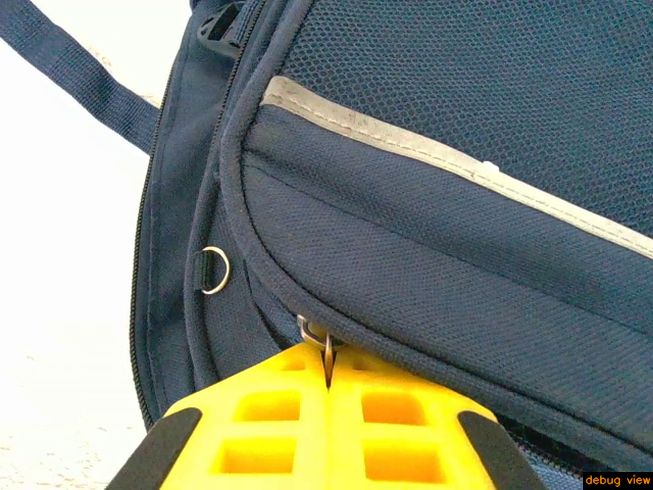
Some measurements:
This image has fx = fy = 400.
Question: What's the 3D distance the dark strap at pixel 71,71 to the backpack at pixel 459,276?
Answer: 22.3 centimeters

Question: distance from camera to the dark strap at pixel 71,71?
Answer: 20.7 centimeters

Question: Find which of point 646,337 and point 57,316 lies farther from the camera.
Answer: point 57,316

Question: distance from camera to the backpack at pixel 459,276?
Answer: 8.8 centimeters

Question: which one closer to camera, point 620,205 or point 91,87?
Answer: point 620,205

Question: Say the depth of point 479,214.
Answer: 9.1 centimeters

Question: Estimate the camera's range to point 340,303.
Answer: 8.0 centimeters

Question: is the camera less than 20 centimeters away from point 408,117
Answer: yes

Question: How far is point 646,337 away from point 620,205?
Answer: 3.2 centimeters

